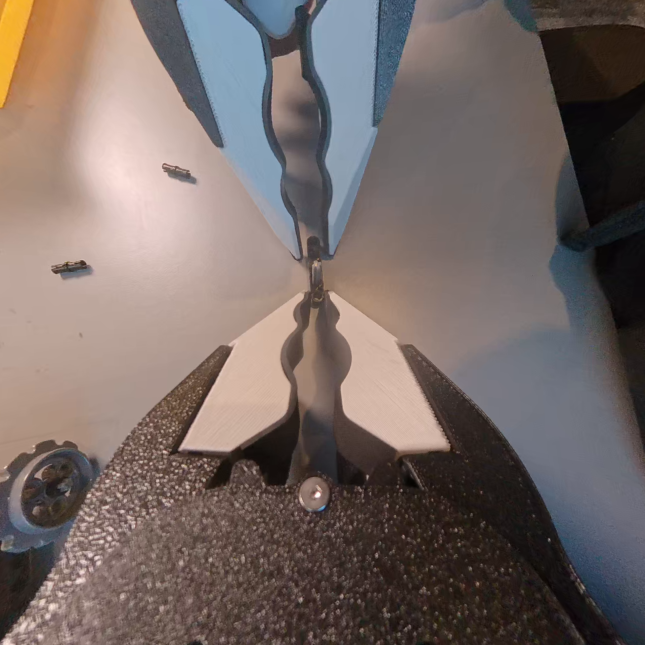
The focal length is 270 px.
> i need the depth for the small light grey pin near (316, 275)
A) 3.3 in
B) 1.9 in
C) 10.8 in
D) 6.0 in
D
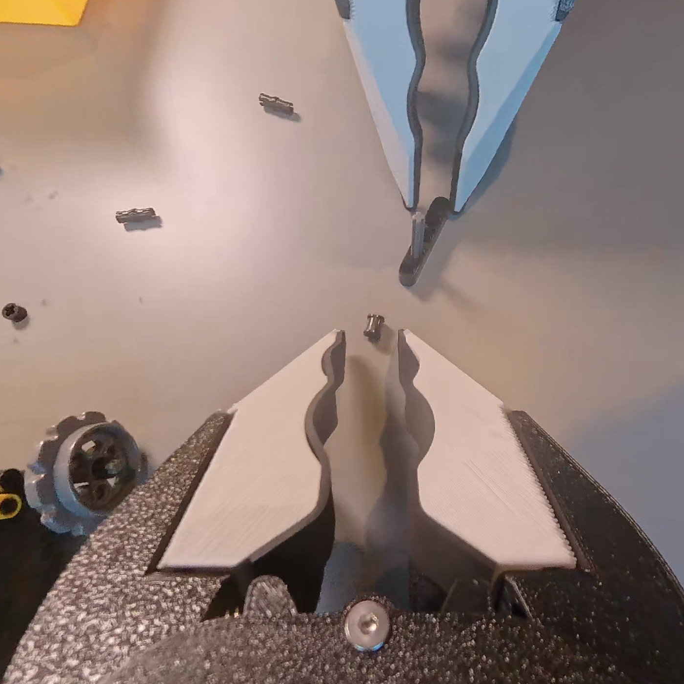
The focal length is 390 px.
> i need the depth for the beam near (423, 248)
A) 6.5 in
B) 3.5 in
A
